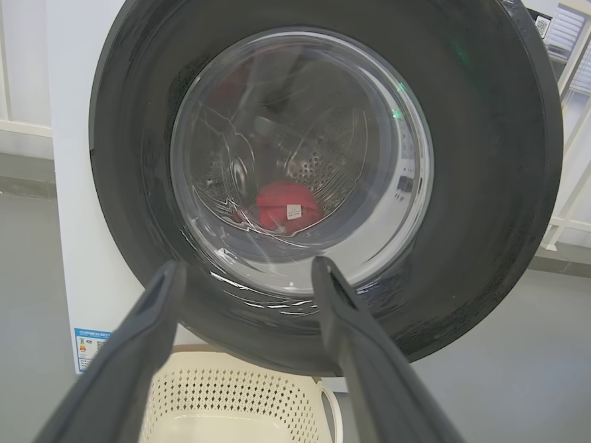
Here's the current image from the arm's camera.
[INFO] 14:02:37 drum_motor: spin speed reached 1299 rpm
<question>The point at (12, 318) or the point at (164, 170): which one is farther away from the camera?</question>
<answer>the point at (12, 318)</answer>
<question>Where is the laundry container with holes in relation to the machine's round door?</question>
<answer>The holed container is below the round door, in front of the machine.</answer>
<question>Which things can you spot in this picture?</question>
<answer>I can see a white washing machine with a dark round door, a red cloth item inside, a cream basket, a blue and white label and two gripper fingers.</answer>
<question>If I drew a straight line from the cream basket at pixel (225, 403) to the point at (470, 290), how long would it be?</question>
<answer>434 mm</answer>
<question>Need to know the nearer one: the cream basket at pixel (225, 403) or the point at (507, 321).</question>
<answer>the cream basket at pixel (225, 403)</answer>
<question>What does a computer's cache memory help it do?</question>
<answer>Access frequently used data faster</answer>
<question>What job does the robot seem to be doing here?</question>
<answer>Handling laundry at a washing machine</answer>
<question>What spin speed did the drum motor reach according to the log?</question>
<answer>The log says the drum motor reached 1299 rpm.</answer>
